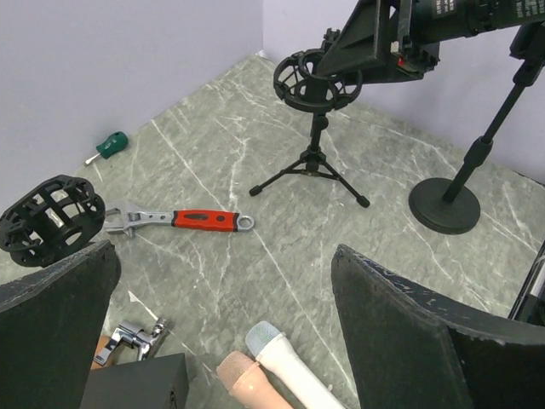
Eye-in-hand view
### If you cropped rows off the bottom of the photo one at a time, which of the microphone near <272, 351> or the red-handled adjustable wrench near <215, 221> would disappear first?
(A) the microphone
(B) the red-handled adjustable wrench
A

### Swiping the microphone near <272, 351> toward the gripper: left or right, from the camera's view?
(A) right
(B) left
B

